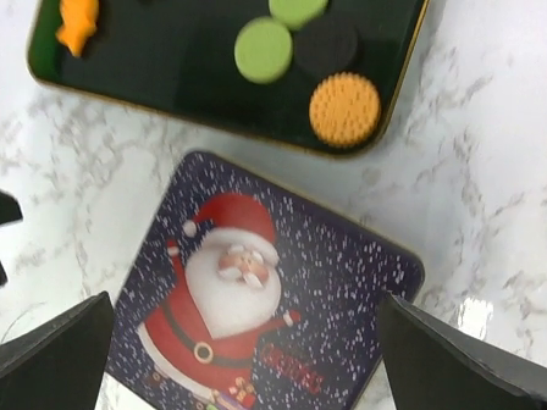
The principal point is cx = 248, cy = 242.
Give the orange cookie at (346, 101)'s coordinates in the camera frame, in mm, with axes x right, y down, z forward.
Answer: 67, -95, 323
